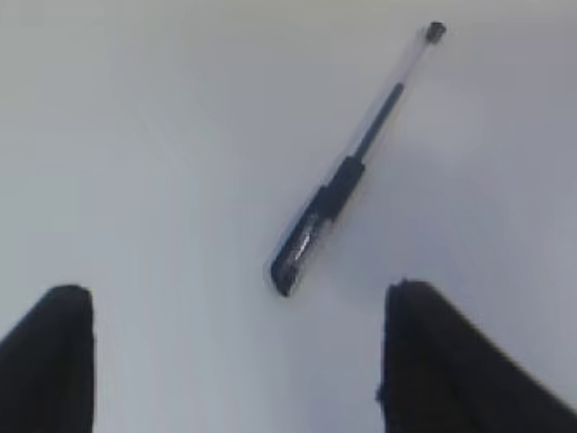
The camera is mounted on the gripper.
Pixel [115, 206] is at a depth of 38 cm.
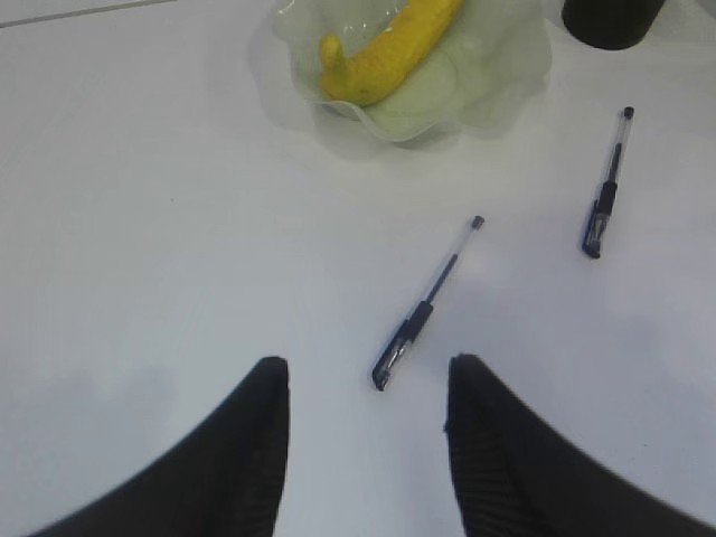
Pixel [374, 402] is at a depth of 36 cm.
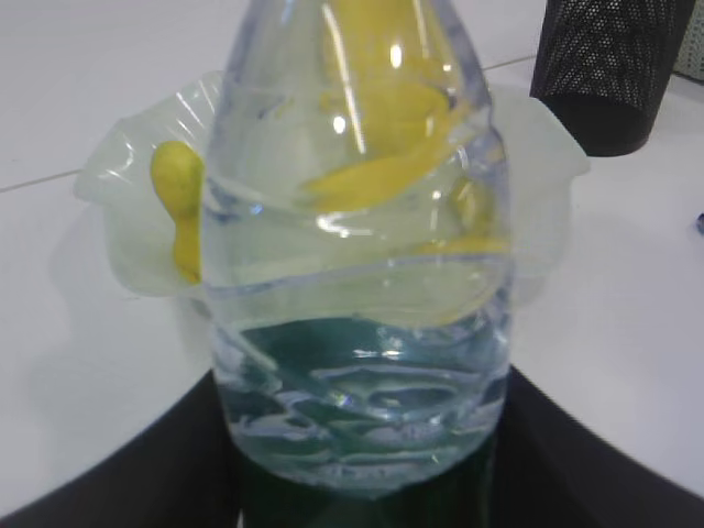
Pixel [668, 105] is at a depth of 39 cm.
